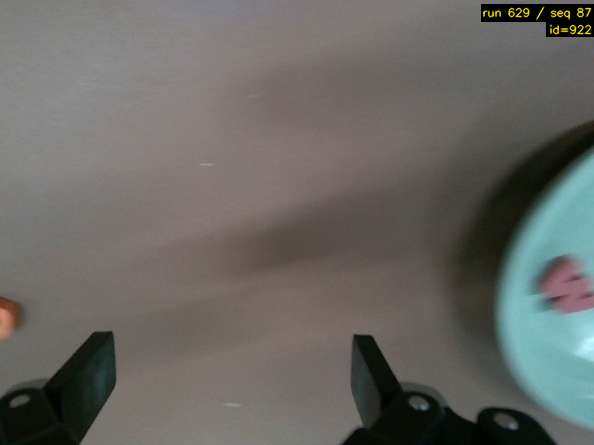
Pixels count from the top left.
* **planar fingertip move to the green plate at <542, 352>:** Right: 18 centimetres and down: 4 centimetres
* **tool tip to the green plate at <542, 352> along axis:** 7 centimetres
